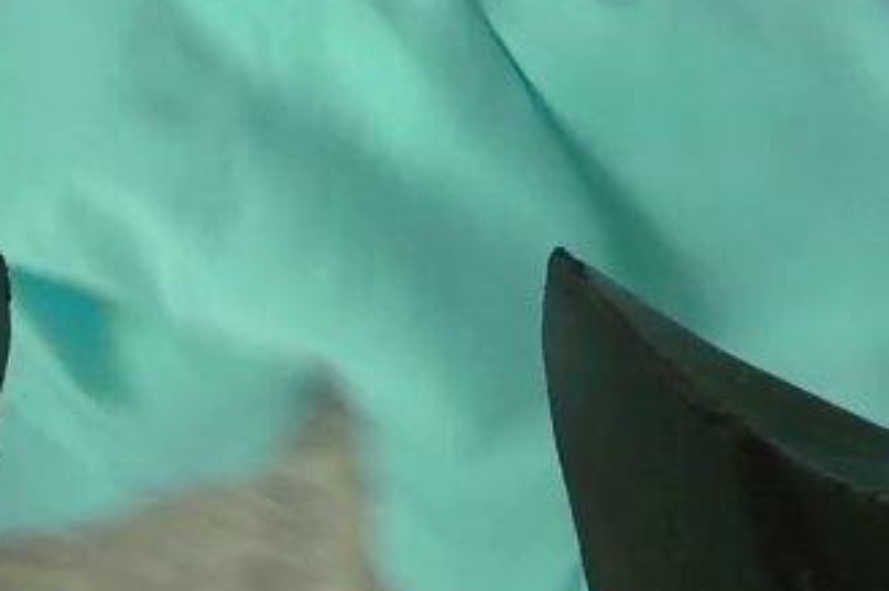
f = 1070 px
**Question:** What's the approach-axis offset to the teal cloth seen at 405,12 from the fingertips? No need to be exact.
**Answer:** about 15 cm

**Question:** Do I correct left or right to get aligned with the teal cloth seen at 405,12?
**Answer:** right

